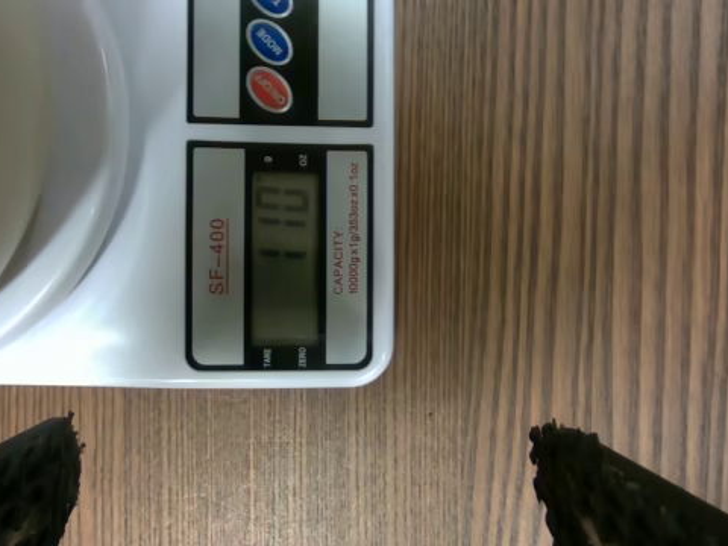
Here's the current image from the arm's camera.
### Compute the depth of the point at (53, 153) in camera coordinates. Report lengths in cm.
about 12.3 centimeters

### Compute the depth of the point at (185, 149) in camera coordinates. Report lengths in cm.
about 14.1 centimeters

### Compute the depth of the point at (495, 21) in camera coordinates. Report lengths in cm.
about 16.7 centimeters

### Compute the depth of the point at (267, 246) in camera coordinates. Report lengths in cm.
about 14.5 centimeters

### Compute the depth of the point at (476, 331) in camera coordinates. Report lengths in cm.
about 16.7 centimeters

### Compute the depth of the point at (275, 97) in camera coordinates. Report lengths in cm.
about 14.5 centimeters

